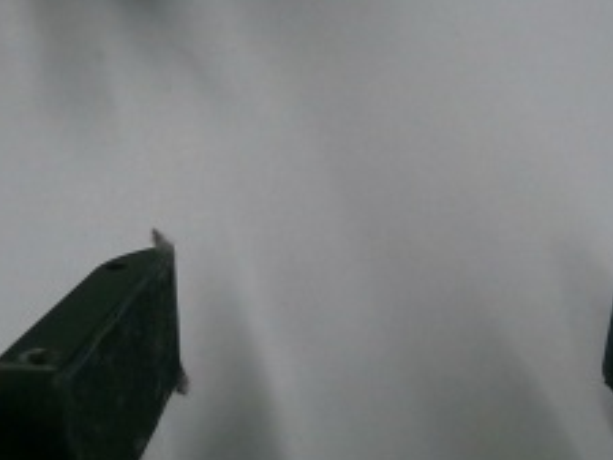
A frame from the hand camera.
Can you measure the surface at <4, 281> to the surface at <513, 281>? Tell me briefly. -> Around 4.3 inches, point to point.
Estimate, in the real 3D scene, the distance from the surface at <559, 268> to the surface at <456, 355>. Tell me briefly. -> Roughly 1.2 inches.
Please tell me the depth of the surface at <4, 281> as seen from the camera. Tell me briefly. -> Somewhere near 5.2 inches.
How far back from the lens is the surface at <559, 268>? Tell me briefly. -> Roughly 4.9 inches.
